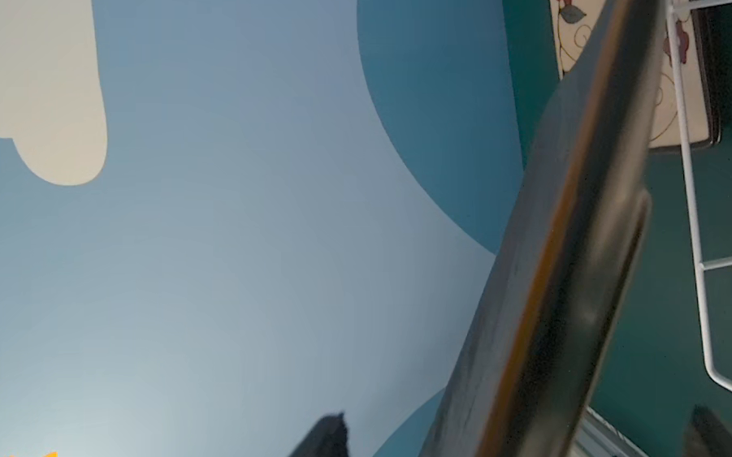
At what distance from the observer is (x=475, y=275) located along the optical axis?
2.774 feet

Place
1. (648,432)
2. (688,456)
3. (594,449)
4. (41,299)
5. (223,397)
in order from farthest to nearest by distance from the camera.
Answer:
(223,397), (41,299), (594,449), (648,432), (688,456)

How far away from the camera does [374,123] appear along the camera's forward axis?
2.588 ft

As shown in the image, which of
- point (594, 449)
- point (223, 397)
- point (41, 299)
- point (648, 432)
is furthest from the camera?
point (223, 397)

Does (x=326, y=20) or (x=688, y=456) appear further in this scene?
(x=326, y=20)

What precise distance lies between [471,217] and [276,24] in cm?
37.7

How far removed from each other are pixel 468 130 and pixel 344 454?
2.441ft

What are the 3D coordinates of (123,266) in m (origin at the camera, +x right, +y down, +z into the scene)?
(-0.277, 0.034, 0.766)

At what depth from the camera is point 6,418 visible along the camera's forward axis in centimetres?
77.2

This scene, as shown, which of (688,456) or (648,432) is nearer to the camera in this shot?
(688,456)

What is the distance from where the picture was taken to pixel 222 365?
80.3 cm

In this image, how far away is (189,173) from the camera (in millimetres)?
762

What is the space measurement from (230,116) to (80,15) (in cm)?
19.3

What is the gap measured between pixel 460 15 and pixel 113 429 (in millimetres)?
665

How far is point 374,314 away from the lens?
0.828 m

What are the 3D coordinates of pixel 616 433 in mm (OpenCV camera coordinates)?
(300, 230, 646)

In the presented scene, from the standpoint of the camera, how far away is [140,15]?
0.725 metres

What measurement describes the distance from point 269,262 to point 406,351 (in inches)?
9.06

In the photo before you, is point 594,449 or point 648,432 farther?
point 594,449

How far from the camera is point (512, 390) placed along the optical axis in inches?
3.39

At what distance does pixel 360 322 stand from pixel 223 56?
1.260 feet

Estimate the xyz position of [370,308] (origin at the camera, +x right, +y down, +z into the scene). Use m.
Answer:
(0.015, 0.100, 0.825)

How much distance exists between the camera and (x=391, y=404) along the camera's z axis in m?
0.851
